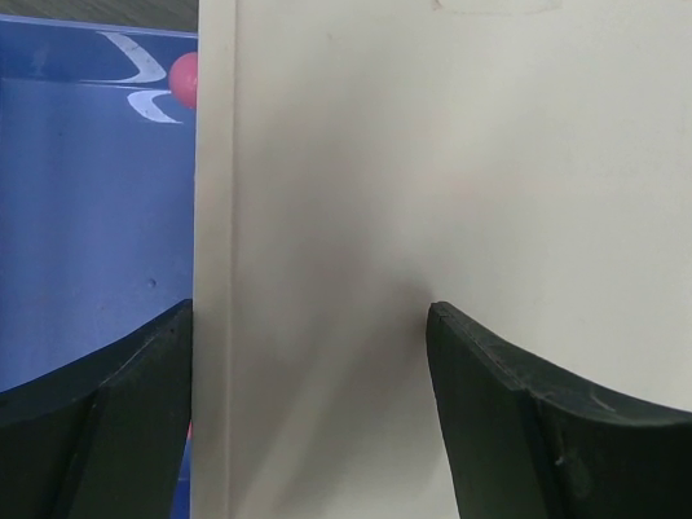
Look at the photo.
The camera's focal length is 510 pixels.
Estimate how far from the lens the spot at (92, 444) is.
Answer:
Approx. 76 millimetres
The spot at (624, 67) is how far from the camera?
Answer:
Approx. 165 millimetres
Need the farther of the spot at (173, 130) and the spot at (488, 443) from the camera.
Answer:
The spot at (173, 130)
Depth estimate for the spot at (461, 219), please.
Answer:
Approx. 152 millimetres
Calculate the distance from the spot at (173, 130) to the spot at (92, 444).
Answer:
Approx. 260 millimetres
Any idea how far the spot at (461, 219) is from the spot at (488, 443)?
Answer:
Approx. 72 millimetres
